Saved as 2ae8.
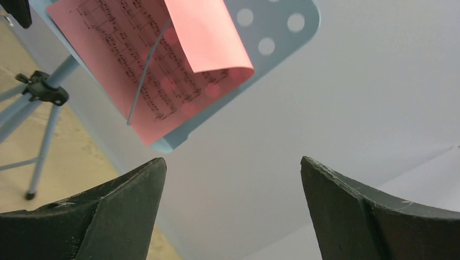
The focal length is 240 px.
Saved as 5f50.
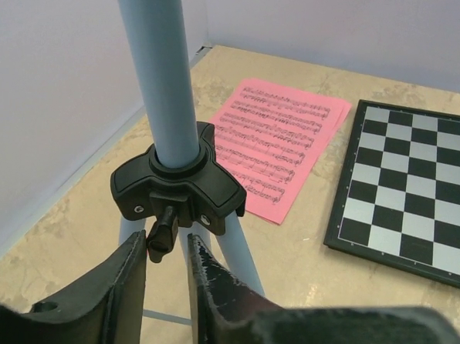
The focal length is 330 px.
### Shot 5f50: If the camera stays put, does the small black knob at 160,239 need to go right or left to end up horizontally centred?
Right.

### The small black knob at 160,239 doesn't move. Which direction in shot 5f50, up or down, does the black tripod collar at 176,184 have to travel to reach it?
Down.

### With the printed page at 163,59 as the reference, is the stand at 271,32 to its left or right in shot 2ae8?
Right.

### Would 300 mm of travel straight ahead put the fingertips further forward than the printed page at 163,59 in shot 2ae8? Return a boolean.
True

